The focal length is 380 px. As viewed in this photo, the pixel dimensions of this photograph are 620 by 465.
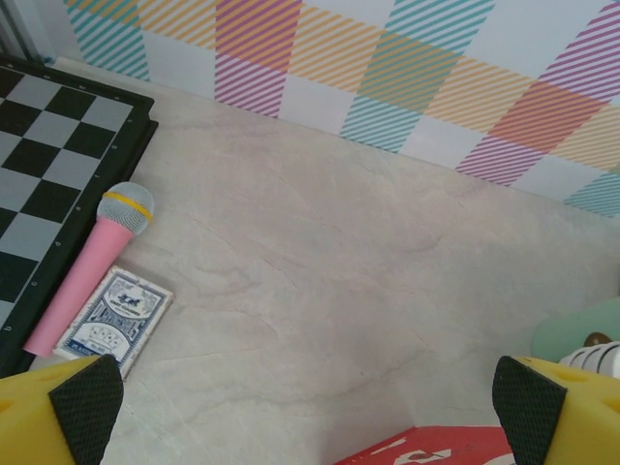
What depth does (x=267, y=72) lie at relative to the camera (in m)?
0.460

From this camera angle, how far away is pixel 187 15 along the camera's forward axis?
41.3 centimetres

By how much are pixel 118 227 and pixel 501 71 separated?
429 mm

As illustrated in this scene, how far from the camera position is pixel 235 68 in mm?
462

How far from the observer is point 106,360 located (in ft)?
0.288

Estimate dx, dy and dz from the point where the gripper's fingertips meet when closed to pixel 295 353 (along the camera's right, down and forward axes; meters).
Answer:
(-0.010, 0.087, 0.295)

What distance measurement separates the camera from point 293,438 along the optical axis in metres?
0.352

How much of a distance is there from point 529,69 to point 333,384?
38.7cm

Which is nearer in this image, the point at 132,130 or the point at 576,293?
the point at 132,130

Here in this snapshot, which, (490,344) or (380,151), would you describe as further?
(380,151)

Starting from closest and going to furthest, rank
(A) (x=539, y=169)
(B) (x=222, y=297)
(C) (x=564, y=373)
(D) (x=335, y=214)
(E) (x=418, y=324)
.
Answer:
(C) (x=564, y=373) → (B) (x=222, y=297) → (E) (x=418, y=324) → (D) (x=335, y=214) → (A) (x=539, y=169)

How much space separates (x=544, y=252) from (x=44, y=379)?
0.584 m

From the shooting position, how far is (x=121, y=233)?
36.9 centimetres

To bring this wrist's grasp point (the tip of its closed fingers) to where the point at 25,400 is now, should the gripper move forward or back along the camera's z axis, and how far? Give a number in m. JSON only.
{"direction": "back", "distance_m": 0.025}

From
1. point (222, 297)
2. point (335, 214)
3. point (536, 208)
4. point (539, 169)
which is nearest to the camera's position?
point (222, 297)

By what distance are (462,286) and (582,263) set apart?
20.2cm

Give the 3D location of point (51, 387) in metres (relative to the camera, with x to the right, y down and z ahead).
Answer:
(-0.049, 0.030, 0.072)

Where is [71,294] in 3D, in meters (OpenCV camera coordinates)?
(-0.211, 0.055, 0.340)

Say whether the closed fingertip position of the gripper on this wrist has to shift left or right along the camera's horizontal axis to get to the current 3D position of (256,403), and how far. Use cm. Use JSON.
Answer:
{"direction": "left", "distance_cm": 4.7}

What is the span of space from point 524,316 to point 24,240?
547mm

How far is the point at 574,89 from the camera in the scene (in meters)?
0.409

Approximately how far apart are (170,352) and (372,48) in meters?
0.376

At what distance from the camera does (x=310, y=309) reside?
0.412 meters

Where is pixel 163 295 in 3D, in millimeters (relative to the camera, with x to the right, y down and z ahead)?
(-137, 60, 367)

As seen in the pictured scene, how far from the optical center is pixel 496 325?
0.451 meters

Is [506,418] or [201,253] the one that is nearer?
[506,418]

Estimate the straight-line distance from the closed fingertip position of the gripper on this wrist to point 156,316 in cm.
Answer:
30.3
